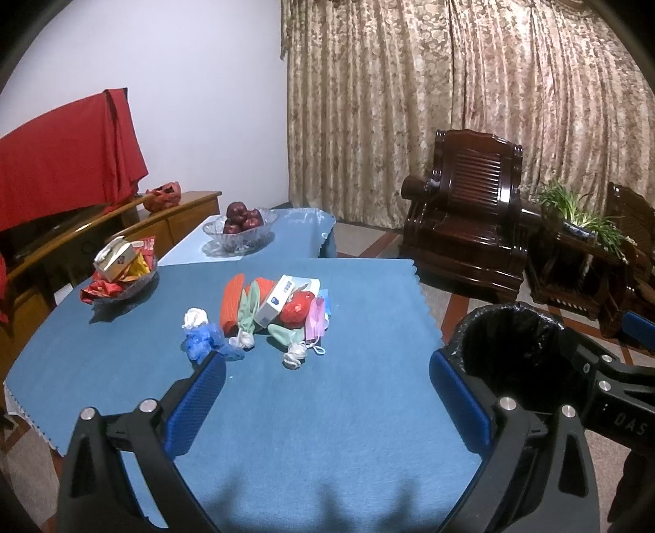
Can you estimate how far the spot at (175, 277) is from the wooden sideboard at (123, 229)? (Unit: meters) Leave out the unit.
0.78

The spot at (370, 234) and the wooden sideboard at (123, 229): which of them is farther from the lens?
spot at (370, 234)

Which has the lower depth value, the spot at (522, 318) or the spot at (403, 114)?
spot at (522, 318)

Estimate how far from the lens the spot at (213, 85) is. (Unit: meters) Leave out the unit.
1.44

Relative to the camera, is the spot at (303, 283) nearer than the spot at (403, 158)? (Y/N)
Y

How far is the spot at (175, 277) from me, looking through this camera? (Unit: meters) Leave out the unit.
0.65

